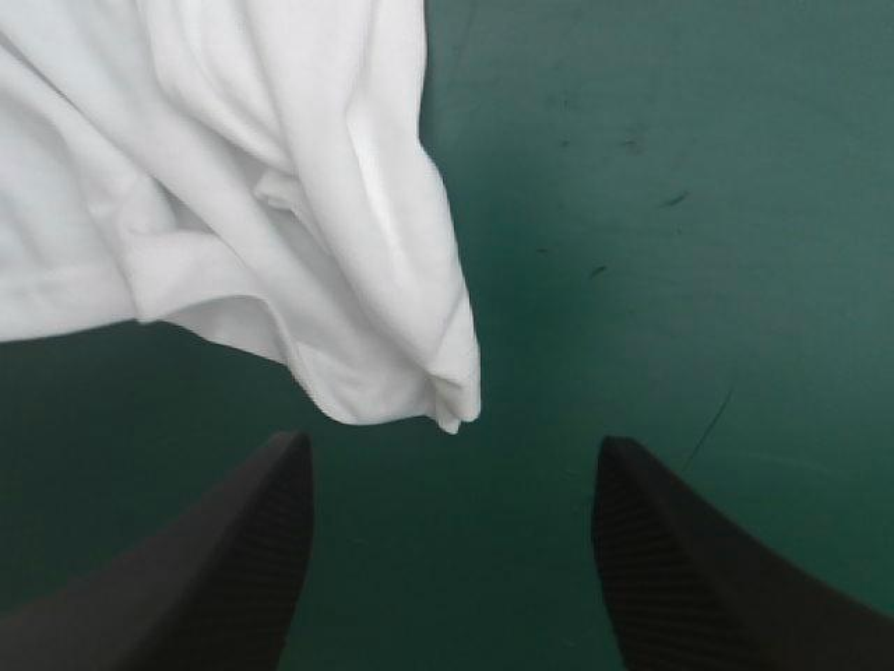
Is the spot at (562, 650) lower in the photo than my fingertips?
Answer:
Yes.
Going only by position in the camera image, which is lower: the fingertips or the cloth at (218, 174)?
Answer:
In the camera image, the fingertips appear lower than the cloth at (218, 174).
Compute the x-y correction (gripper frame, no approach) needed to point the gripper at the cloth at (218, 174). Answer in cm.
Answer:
It's 7.0 cm to the left and 3.6 cm up in the gripper's frame.
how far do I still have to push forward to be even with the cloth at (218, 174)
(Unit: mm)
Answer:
That'd be 106 mm.
